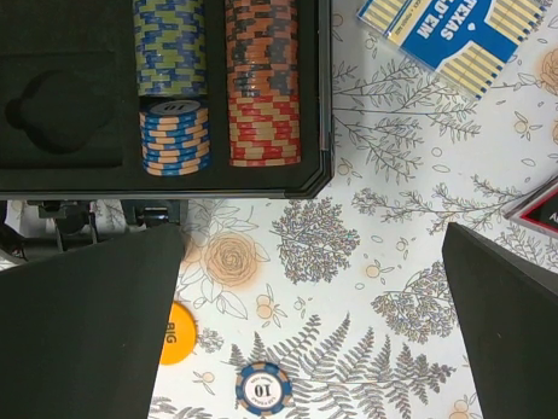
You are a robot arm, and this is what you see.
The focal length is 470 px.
Query: Tell me how far into the scene the surface at (429, 389) sits, measured from the camera.
A. 32.9 cm B. 58.2 cm C. 102.7 cm D. 181.5 cm
Result: A.
Query: Could you estimate how far the surface at (484, 85) is from the camera?
A. 26.9 cm B. 38.6 cm
Result: A.
Query: Given the surface at (193, 240) and the surface at (429, 60), return the one farther from the camera.
A. the surface at (429, 60) B. the surface at (193, 240)
Result: B.
Query: Work out how far the surface at (435, 275) is from the surface at (407, 368).
A. 3.4 cm B. 6.9 cm C. 1.7 cm D. 14.2 cm
Result: B.
Query: Depth to the surface at (407, 368), please.
A. 57.7 cm B. 177.4 cm C. 32.9 cm D. 101.2 cm
Result: C.
